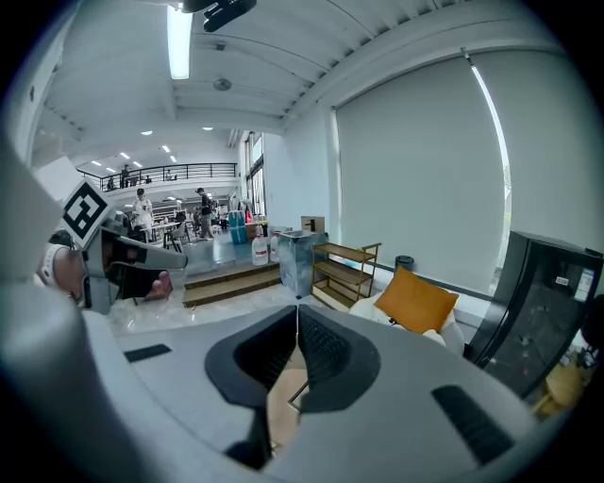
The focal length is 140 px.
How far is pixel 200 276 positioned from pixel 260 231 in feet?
4.363

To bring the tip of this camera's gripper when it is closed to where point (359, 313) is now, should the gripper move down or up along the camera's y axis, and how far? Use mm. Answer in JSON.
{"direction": "down", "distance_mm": 537}

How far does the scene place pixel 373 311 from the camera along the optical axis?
101.9cm

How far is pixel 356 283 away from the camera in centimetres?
119.9

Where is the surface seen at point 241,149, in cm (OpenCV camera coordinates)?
(-254.7, -389.6, 529.8)

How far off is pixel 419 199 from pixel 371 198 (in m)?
0.510

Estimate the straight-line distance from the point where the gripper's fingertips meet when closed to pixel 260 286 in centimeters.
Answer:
203.6

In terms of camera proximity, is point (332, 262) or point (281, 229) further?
point (281, 229)

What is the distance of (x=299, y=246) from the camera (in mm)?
1597

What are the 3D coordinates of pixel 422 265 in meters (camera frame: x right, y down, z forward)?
(1.137, 0.240, 1.082)

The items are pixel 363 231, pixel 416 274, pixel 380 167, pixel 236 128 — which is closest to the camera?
pixel 416 274

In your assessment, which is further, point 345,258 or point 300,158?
point 300,158

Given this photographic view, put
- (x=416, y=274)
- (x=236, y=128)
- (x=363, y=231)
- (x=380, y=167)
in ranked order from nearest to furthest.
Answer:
(x=416, y=274)
(x=380, y=167)
(x=363, y=231)
(x=236, y=128)

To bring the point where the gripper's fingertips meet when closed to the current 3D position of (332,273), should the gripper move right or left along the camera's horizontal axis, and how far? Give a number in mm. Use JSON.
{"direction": "right", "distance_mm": 345}

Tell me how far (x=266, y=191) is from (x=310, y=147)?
1.909 m

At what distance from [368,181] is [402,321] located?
4.531ft

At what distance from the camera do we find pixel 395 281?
101.1cm

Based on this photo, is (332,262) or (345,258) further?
(332,262)

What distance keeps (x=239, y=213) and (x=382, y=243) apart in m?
3.247

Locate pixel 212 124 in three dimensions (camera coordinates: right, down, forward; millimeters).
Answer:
(-1381, -1817, 1678)

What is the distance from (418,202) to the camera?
104.1 centimetres

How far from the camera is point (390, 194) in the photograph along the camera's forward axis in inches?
49.48

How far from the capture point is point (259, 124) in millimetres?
2016

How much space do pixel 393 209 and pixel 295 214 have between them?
156.9 centimetres

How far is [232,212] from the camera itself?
3384 mm

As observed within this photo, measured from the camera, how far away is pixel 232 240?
3.611m

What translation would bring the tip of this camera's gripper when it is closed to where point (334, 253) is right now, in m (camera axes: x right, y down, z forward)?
(0.340, 0.078, 1.255)
